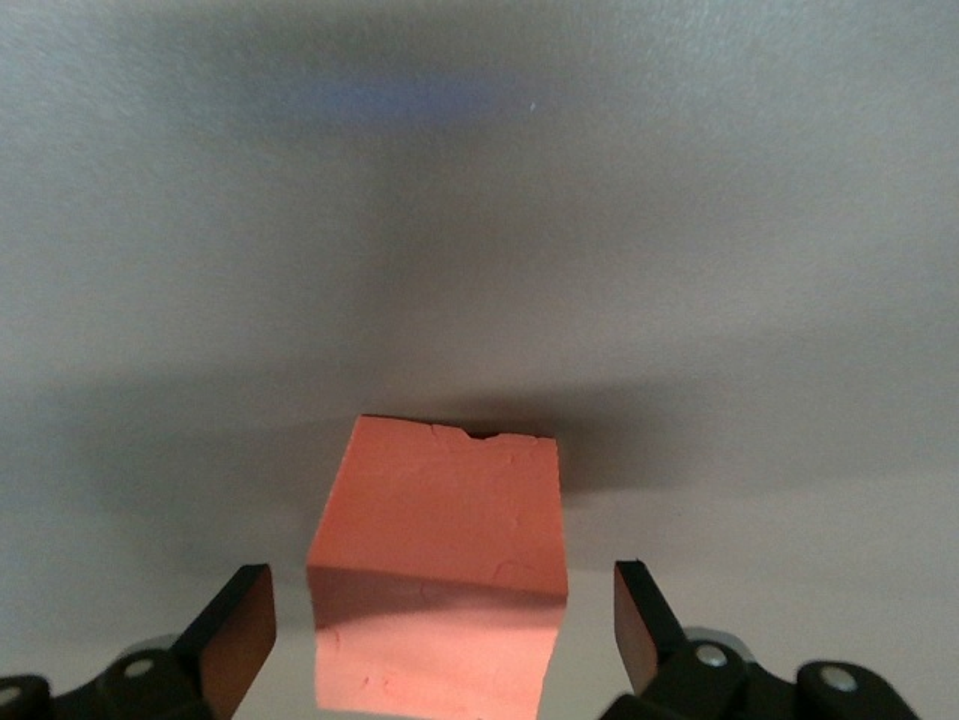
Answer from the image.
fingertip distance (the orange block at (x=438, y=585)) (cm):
2.7
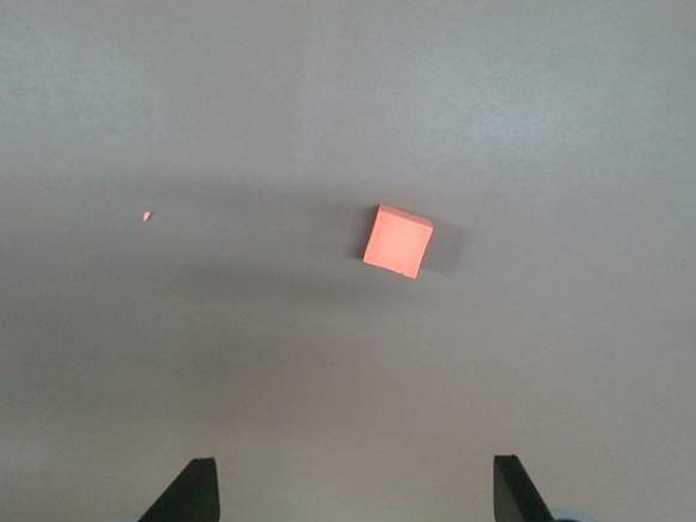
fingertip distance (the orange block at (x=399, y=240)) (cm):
37.2
